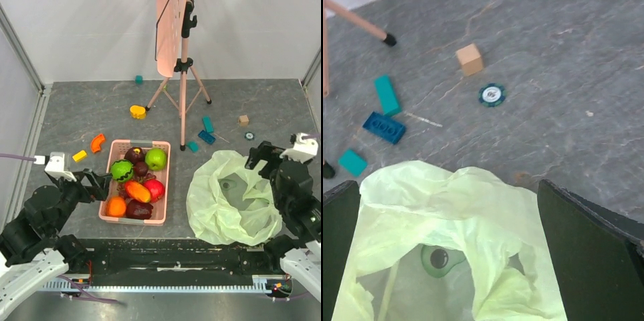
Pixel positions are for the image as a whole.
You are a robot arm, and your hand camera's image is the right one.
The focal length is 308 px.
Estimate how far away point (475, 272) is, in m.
0.268
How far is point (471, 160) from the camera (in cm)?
41.2
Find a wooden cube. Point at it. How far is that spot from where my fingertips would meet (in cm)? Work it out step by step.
Where the fingertips would meet: at (448, 186), depth ≈ 14.9 cm
Wooden cube: at (470, 59), depth ≈ 44.8 cm
Ahead = object depth − fingertip depth = 44.8 − 14.9 = 29.9 cm
Right of the fingertips ≈ 3.0 cm
Down from the fingertips ≈ -15.1 cm
Total distance = √(ahead² + right² + down²) = √(29.9² + 3.0² + (-15.1)²) = 33.6 cm
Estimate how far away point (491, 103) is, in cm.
44.0
